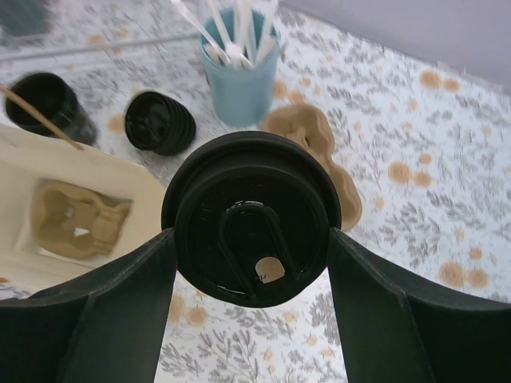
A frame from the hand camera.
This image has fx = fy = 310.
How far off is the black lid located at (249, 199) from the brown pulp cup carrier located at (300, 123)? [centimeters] As the crow flies, the brown pulp cup carrier located at (300, 123) to the black lid located at (249, 199) is 40.8 cm.
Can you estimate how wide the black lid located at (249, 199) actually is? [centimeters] A grasp on the black lid located at (249, 199) requires a jaw opening of about 7.7 cm.
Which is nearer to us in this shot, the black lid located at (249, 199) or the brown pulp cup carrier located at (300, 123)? Looking at the black lid located at (249, 199) and the brown pulp cup carrier located at (300, 123), what sits nearer the lens is the black lid.
